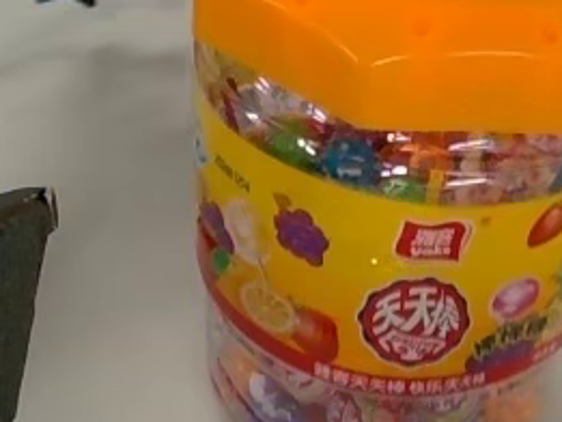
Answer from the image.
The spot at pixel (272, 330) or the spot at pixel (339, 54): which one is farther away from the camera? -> the spot at pixel (272, 330)
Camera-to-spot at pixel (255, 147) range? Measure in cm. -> approx. 23.1 cm
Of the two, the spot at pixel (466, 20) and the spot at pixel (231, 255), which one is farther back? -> the spot at pixel (231, 255)
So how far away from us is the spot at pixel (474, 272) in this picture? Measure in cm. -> approx. 23.1 cm
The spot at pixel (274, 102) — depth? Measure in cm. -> approx. 21.9 cm
